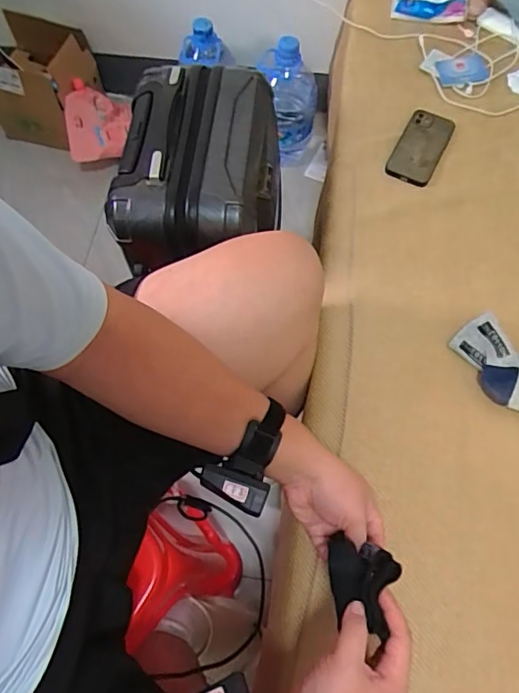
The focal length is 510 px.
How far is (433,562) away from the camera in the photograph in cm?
58.9

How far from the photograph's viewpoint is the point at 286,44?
1.13 m

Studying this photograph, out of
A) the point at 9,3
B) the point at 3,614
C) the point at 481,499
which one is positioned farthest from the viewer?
the point at 9,3

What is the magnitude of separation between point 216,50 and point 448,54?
538 millimetres

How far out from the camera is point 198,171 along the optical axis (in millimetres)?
711

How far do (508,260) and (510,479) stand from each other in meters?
0.32

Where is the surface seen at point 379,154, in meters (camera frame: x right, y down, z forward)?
(0.192, -0.308, 0.814)

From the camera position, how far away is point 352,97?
892mm

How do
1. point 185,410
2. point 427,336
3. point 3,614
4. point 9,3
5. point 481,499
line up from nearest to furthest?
point 3,614 → point 185,410 → point 481,499 → point 427,336 → point 9,3

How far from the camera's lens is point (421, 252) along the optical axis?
0.75 meters

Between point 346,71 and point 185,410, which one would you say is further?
point 346,71

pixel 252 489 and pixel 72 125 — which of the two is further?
pixel 72 125

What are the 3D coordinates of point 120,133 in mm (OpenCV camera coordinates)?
(-355, -543, 1300)

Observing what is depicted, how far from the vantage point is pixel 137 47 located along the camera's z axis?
126.8cm

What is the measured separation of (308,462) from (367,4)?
920 millimetres

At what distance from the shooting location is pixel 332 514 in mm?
514

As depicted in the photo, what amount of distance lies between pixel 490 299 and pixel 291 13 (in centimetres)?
74.9

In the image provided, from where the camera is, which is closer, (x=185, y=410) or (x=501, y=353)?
(x=185, y=410)

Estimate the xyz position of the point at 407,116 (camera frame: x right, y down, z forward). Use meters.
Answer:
(0.246, -0.384, 0.849)

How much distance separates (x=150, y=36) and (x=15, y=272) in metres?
1.11

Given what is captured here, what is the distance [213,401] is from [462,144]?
65.2 cm

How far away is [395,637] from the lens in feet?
1.50

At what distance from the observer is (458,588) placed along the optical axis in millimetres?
574
